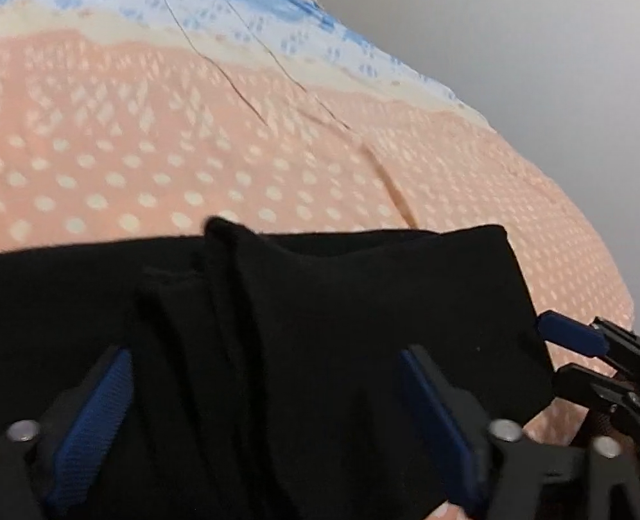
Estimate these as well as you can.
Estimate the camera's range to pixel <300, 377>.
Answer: 13.1 cm
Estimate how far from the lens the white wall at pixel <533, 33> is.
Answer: 109.1 cm
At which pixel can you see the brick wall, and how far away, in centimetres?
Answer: I can't see the brick wall here.
